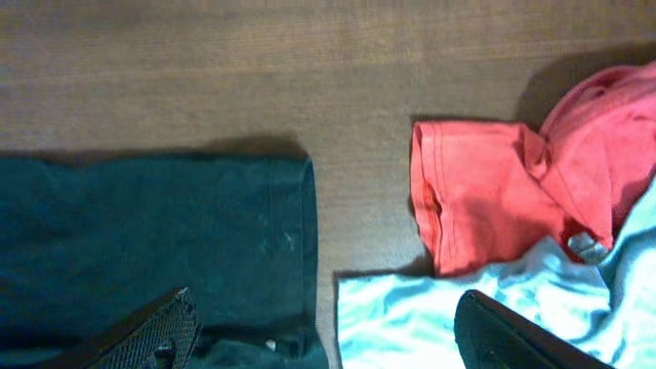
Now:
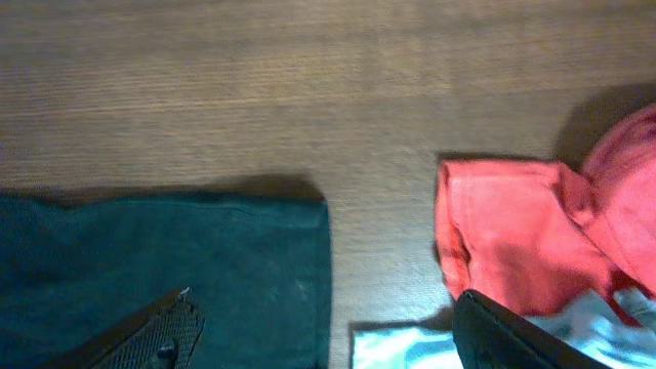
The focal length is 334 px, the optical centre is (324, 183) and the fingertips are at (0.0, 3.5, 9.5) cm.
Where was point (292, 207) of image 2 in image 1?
[279, 166]
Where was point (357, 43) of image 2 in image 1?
[337, 15]
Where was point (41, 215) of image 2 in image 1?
[48, 175]
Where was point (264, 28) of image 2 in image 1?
[252, 0]
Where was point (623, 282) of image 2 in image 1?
[575, 229]
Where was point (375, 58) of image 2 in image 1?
[353, 29]
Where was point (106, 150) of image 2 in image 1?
[106, 114]
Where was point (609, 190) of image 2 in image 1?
[561, 146]
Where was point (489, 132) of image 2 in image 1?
[457, 96]
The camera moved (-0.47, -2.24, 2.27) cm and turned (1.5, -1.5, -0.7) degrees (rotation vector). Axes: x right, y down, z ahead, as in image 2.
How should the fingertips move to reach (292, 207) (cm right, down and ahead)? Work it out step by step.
Same point in image 1: (279, 166)
Lens distortion: small
With the camera's turn undone = (279, 166) rotated by (-1.5, 1.5, 0.7) degrees = (288, 174)
Disparity in y = 174 − 207 = -33 px
Pixels from centre = 174 − 183 = -9 px
Depth = (focal length × move down − pixels from centre × move ahead) / disparity = (334 × (-2.24) − (-9) × 2.27) / (-33) = (-748.16 − (-20.43)) / (-33) = -727.73 / (-33) = 22.1 cm
Right of the camera = (x − centre x) × depth / focal length = (292 − 324) × 22.1 / 334 = -2.1 cm
Down from the camera = (y − centre y) × depth / focal length = (207 − 183) × 22.1 / 334 = 1.6 cm
Offset = (right, down, depth) − fingertips = (-2.1, 1.6, 22.1) − (0.0, 3.5, 9.5) = (-2.1, -1.9, 12.6) cm
Between the fingers? no
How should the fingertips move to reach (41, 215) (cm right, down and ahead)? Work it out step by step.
Same point in image 1: (48, 175)
Lens distortion: small
With the camera's turn undone = (48, 175) rotated by (-1.5, 1.5, 0.7) degrees = (63, 181)
Disparity in y = 181 − 215 = -34 px
Pixels from centre = 181 − 183 = -2 px
Depth = (focal length × move down − pixels from centre × move ahead) / disparity = (334 × (-2.24) − (-2) × 2.27) / (-34) = (-748.16 − (-4.54)) / (-34) = -743.62 / (-34) = 21.9 cm
Right of the camera ≈ -18.9 cm
Down from the camera ≈ 2.2 cm
Offset = (right, down, depth) − fingertips = (-18.9, 2.2, 21.9) − (0.0, 3.5, 9.5) = (-18.9, -1.3, 12.4) cm
Between the fingers? no
